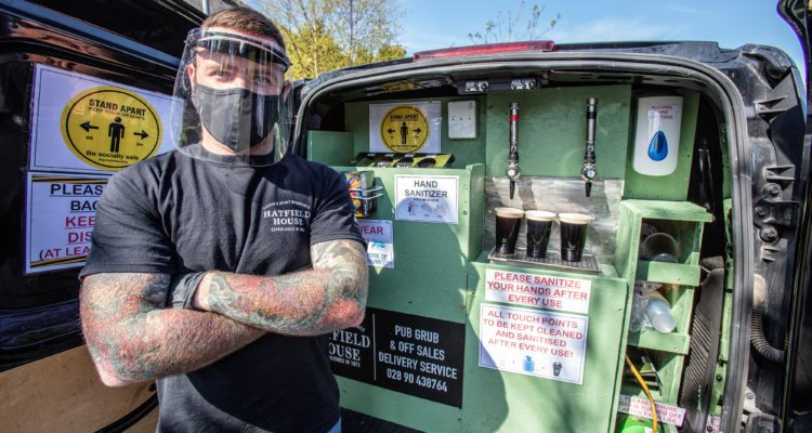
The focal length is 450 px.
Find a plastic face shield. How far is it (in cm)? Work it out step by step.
Pixel: (232, 99)
Edge pixels: (220, 27), (241, 165)
Span in the image = sqrt((241 - 220)^2 + (165 - 27)^2) = 140 px
Physical span: about 29.7 cm
Distance = focal length * physical span / span in the image = 450 * 29.7 / 140 = 95.5 cm
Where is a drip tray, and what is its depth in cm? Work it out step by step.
Pixel: (549, 261)
Edge pixels: (488, 257), (600, 267)
Span in the image = sqrt((600 - 488)^2 + (267 - 257)^2) = 112 px
Physical span: about 32.1 cm
Distance = focal length * physical span / span in the image = 450 * 32.1 / 112 = 129.0 cm
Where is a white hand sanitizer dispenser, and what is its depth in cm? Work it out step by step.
Pixel: (657, 134)
Edge pixels: (653, 174), (662, 96)
Span in the image = sqrt((662 - 653)^2 + (174 - 96)^2) = 79 px
Physical span: about 23.1 cm
Distance = focal length * physical span / span in the image = 450 * 23.1 / 79 = 131.6 cm
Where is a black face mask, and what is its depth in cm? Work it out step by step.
Pixel: (236, 115)
Edge pixels: (192, 101), (275, 122)
Span in the image = sqrt((275 - 192)^2 + (122 - 101)^2) = 86 px
Physical span: about 18.1 cm
Distance = focal length * physical span / span in the image = 450 * 18.1 / 86 = 94.7 cm
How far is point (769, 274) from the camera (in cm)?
100.9
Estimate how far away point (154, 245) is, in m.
0.836
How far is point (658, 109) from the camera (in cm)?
131.4
